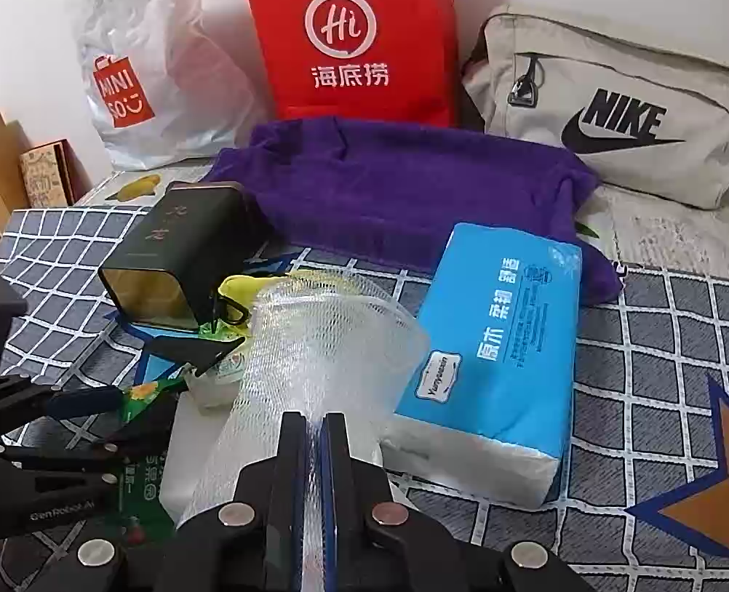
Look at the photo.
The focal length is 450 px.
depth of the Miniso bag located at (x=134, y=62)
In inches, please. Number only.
17

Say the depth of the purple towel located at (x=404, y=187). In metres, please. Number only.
0.43

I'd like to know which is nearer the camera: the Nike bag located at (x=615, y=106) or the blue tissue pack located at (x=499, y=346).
blue tissue pack

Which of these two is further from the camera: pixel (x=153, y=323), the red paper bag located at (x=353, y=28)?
red paper bag located at (x=353, y=28)

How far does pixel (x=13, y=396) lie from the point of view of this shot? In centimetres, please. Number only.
20

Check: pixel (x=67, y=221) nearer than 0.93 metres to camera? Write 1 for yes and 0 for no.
1

